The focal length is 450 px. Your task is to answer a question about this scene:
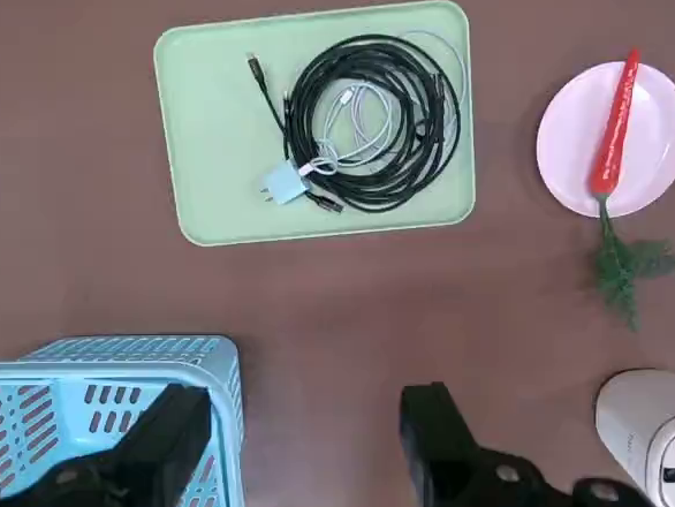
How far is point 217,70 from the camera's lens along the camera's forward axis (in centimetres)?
54.2

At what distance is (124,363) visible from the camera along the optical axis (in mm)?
433

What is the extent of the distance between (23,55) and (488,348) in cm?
70.1

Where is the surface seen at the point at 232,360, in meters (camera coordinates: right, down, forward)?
(-0.133, 0.134, 0.561)

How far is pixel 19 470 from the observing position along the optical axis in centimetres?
55.3

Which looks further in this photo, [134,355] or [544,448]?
[544,448]

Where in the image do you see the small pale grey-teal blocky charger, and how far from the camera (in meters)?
[285, 182], 0.560 meters

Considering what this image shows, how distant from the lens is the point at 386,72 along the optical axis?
1.723 ft

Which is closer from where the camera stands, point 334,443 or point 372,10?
point 372,10

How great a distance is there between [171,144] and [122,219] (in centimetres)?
11.8

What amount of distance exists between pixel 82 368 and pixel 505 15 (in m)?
0.605

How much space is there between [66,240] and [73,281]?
57 millimetres

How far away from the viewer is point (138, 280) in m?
0.593

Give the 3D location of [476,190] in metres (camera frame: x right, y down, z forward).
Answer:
(0.176, -0.080, 0.564)

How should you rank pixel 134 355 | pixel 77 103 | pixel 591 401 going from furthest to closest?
pixel 591 401 > pixel 77 103 > pixel 134 355

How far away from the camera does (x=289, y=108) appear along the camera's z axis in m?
0.542

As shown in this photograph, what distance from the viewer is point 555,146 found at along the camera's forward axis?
0.546 m

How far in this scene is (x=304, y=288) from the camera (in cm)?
59.1
